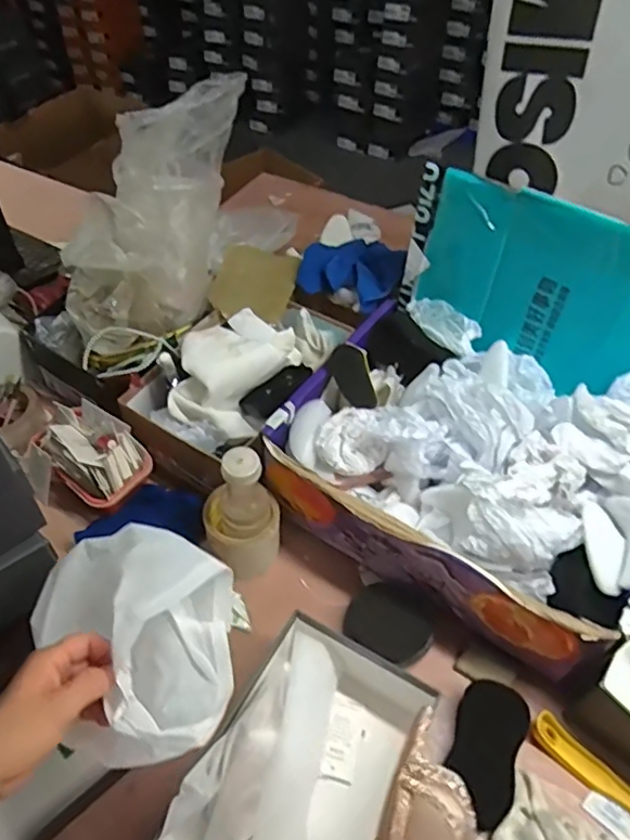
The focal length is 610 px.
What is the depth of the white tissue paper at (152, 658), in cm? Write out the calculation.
Endpoints: (133, 523), (133, 768)
True size ≈ 19.3 cm
Size in the image = 768 - 523 = 245 px
Distance from the camera = focal length · true size / size in the image = 610 · 19.3 / 245 = 48.1 cm
